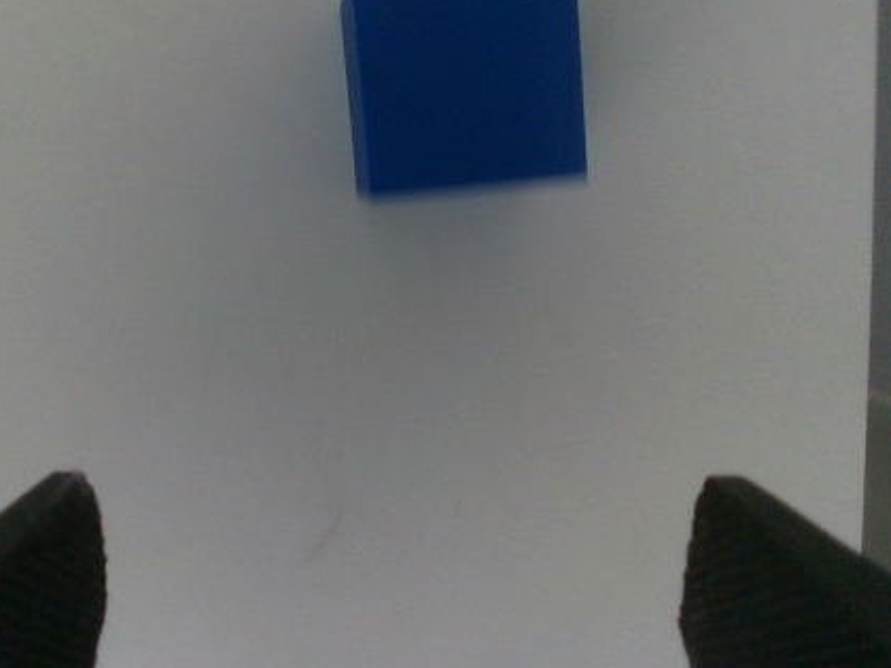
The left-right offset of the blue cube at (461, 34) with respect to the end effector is 0.018 metres right.
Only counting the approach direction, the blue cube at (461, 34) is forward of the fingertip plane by 0.119 metres.
